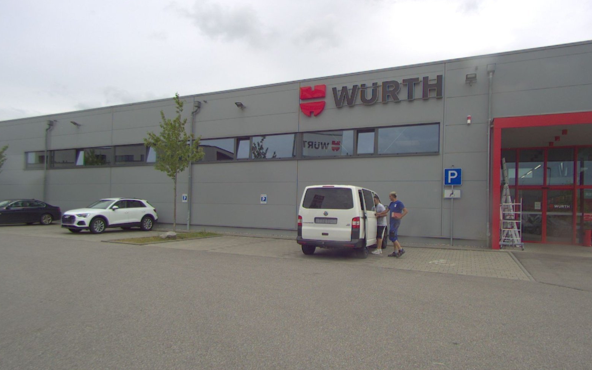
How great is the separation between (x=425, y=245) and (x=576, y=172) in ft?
37.5

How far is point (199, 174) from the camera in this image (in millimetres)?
18878

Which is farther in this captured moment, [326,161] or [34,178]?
[34,178]

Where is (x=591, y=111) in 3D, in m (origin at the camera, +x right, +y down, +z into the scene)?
(9.18, -2.18, 11.87)

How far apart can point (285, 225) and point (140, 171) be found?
9.28 metres

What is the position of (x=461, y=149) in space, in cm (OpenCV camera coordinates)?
(609, -127, 1394)

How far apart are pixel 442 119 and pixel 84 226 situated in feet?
50.1

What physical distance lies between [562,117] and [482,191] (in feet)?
10.5

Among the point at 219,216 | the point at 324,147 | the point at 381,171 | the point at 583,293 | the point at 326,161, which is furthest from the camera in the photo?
the point at 324,147

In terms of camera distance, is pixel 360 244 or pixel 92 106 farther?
pixel 92 106

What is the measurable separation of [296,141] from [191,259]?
893 cm

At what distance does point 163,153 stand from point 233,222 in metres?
5.03

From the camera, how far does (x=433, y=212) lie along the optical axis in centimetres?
1420

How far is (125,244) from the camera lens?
11.4 metres

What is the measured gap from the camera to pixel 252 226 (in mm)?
17489

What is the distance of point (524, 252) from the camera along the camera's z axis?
1107cm

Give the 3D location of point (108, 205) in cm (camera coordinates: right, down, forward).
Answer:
(-869, 91, 1706)

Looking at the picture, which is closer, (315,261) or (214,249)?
(315,261)

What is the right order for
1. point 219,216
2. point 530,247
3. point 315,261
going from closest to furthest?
point 315,261 → point 530,247 → point 219,216

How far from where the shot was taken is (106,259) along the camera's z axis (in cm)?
871

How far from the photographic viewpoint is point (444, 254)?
10731 millimetres

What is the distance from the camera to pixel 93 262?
8.39m

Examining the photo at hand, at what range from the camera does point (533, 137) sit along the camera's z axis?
15186 millimetres
